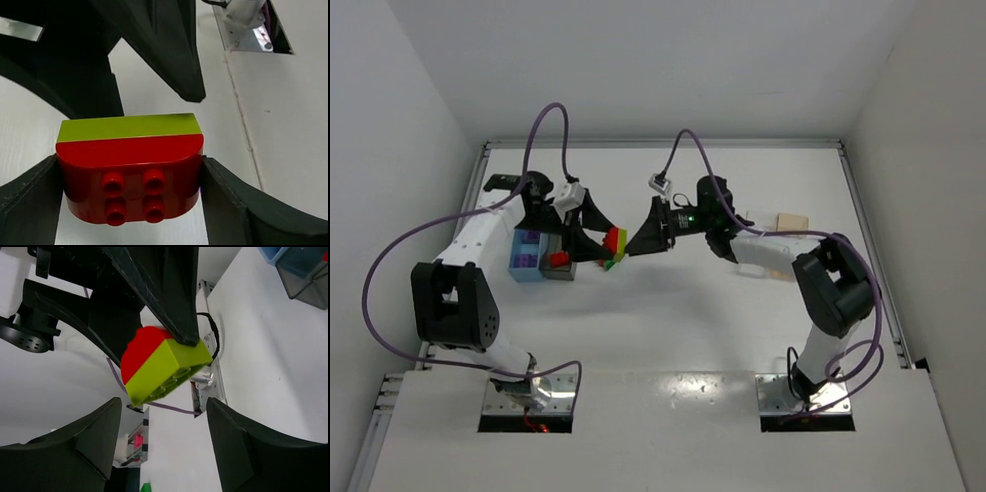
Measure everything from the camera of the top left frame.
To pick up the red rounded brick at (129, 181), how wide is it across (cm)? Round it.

That'd be about 4 cm.

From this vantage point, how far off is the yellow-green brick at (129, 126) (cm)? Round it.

Looks like 14 cm.

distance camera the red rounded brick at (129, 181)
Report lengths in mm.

Its depth is about 127 mm.

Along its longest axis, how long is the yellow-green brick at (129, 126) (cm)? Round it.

My estimate is 6 cm.

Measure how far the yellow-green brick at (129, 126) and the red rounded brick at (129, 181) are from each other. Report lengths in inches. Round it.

Around 1 in.

